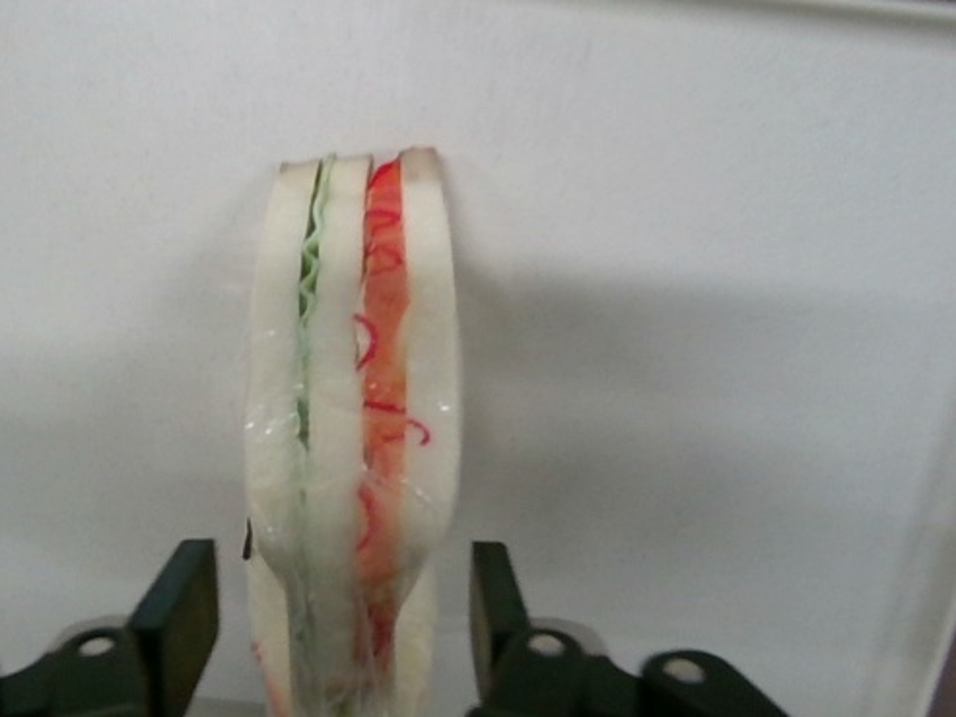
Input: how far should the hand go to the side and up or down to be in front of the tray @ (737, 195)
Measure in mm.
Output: right by 111; up by 82
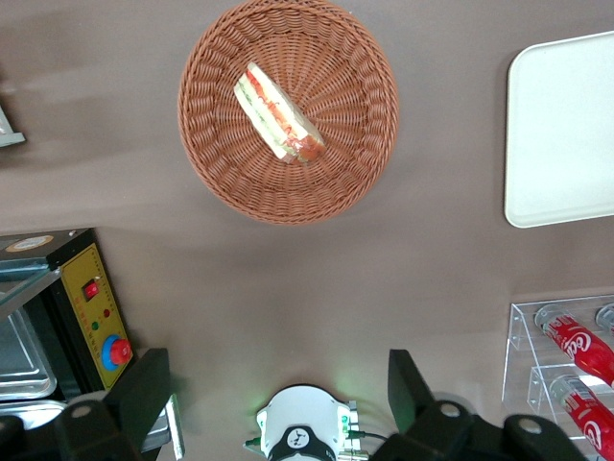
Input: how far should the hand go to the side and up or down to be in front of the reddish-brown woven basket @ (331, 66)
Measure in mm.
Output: right by 44; up by 223
